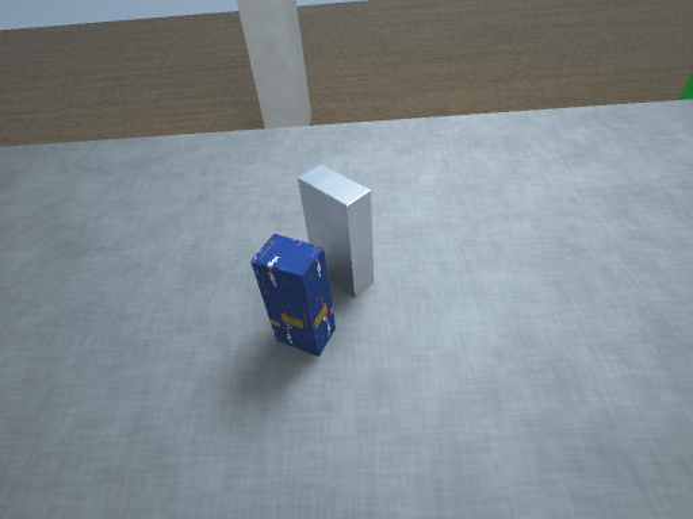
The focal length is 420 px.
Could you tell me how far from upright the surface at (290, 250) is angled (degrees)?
90
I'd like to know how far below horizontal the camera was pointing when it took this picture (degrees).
45
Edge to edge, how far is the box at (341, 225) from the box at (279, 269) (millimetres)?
40
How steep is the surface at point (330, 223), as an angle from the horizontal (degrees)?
90
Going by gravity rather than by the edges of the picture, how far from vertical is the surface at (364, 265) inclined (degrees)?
0
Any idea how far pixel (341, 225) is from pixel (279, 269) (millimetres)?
79
